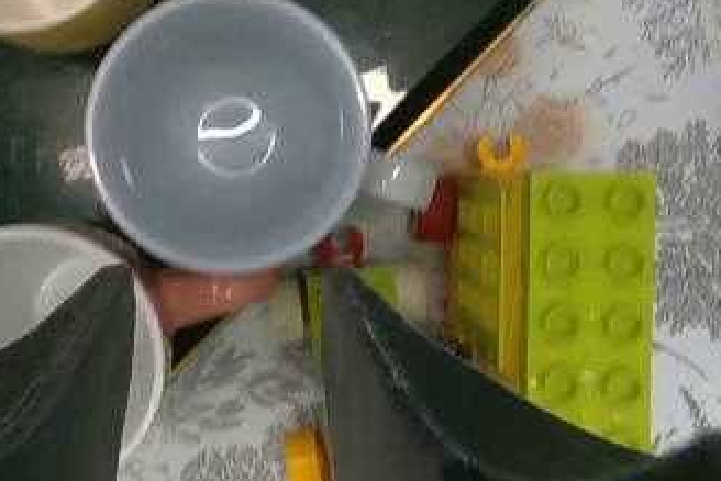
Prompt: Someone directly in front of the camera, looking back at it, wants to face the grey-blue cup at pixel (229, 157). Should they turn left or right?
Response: Right.

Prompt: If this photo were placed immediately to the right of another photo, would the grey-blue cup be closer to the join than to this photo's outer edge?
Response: Yes.

